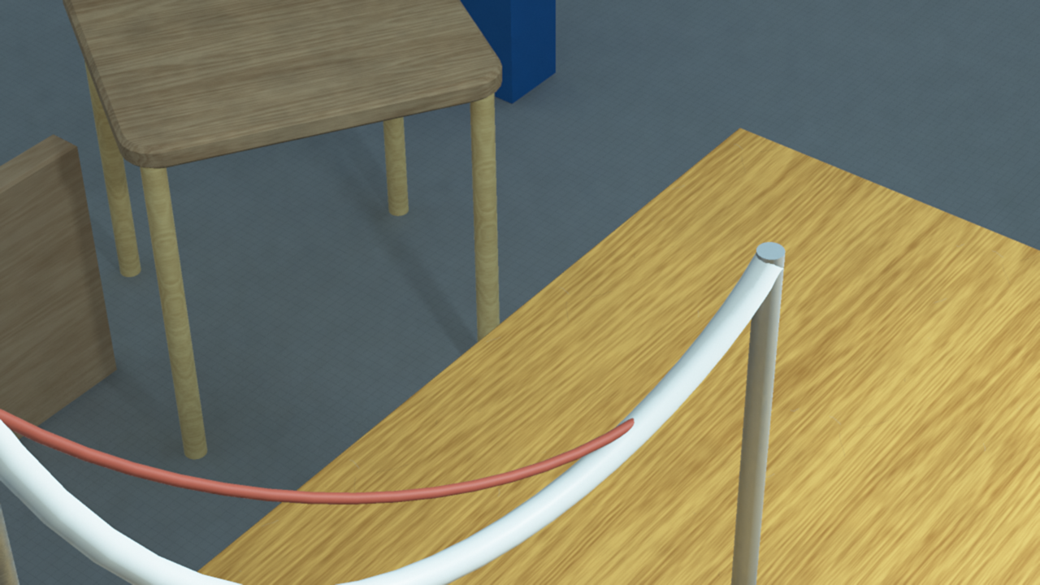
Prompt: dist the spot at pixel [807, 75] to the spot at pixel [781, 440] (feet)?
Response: 6.5 ft.

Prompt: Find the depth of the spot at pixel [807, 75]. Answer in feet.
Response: 10.4 ft.

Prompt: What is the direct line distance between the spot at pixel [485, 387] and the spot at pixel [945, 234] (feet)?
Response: 1.1 ft.

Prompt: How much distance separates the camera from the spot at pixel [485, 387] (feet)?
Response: 4.2 ft.

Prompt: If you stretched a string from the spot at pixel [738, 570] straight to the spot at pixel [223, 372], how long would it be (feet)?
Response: 5.5 ft.

